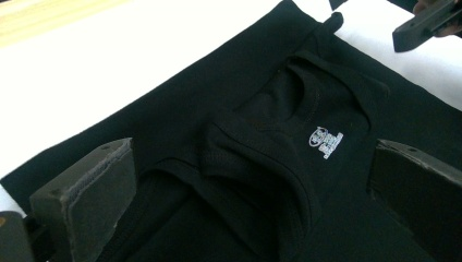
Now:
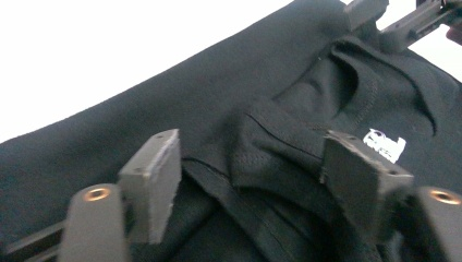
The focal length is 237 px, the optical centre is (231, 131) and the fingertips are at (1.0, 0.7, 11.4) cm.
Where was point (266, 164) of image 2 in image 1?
[225, 159]
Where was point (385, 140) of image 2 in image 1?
[327, 135]
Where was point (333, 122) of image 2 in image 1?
[286, 124]
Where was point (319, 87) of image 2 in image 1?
[275, 96]
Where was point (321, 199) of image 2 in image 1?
[269, 180]
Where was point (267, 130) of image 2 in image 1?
[226, 134]
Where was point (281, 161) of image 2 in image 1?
[236, 156]
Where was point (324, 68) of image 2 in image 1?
[280, 79]
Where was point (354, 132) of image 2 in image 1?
[304, 130]
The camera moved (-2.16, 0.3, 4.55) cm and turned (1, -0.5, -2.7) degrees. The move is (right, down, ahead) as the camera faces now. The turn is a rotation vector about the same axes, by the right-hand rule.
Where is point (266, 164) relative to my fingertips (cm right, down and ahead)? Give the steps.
In image 1: (225, 159)
Lens distortion: small
Without the rotation = (225, 159) rotated by (-1, 0.5, 2.7) degrees = (226, 163)
Shift in x = 226 - 266 = -40 px
Pixels from centre = 226 - 231 = -5 px
Depth = (focal length * move right - pixels from centre * move ahead) / shift = (237 * (-2.16) - (-5) * 4.55) / (-40) = (-511.92 - (-22.75)) / (-40) = -489.17 / (-40) = 12.2 cm
Right of the camera = (x - centre x) * depth / focal length = (266 - 231) * 12.2 / 237 = 1.8 cm
Down from the camera = (y - centre y) * depth / focal length = (164 - 131) * 12.2 / 237 = 1.7 cm
Offset = (right, down, depth) - fingertips = (1.8, 1.7, 12.2) - (1.0, 0.7, 11.4) = (0.8, 1.0, 0.8) cm
Between the fingers? maybe
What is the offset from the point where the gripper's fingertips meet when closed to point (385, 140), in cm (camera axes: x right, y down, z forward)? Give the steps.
In image 1: (327, 135)
Lens distortion: small
Without the rotation = (327, 135) rotated by (-1, 0.5, 2.7) degrees = (329, 144)
Shift in x = 329 - 385 = -56 px
Pixels from centre = 329 - 231 = 98 px
Depth = (focal length * move right - pixels from centre * move ahead) / shift = (237 * (-2.16) - 98 * 4.55) / (-56) = (-511.92 - 445.9) / (-56) = -957.82 / (-56) = 17.1 cm
Right of the camera = (x - centre x) * depth / focal length = (385 - 231) * 17.1 / 237 = 11.1 cm
Down from the camera = (y - centre y) * depth / focal length = (140 - 131) * 17.1 / 237 = 0.6 cm
Offset = (right, down, depth) - fingertips = (11.1, 0.6, 17.1) - (1.0, 0.7, 11.4) = (10.1, -0.1, 5.7) cm
Between the fingers? no
